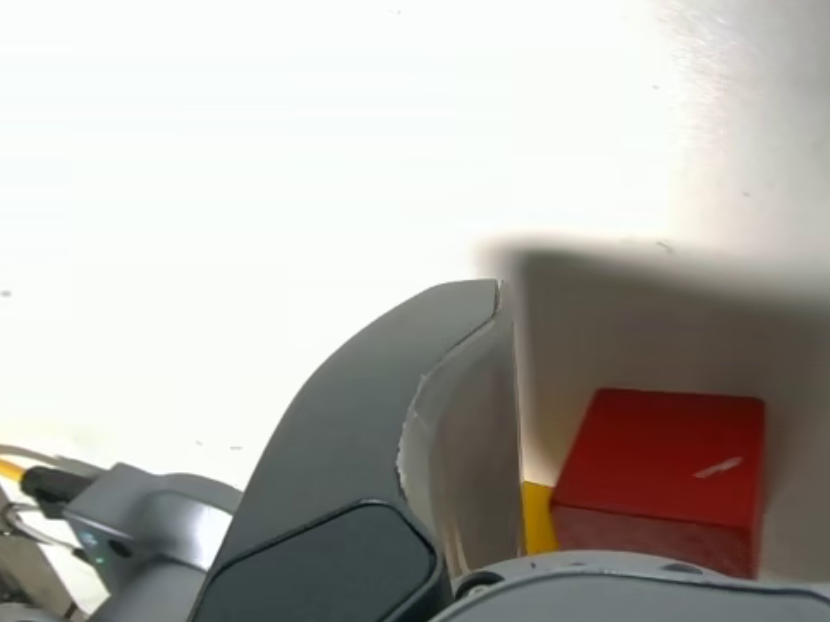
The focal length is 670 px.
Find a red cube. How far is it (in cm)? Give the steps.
Pixel: (660, 468)
Edges: (561, 474), (761, 489)
Size in pixels = √((761 - 561)² + (489 - 474)²) = 201 px
Actual size ≈ 4.1 cm
Depth = focal length × actual size / size in pixels = 670 × 4.1 / 201 = 13.7 cm
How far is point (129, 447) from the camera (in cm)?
27.6
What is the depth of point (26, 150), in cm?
19.7
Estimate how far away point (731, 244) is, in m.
0.136
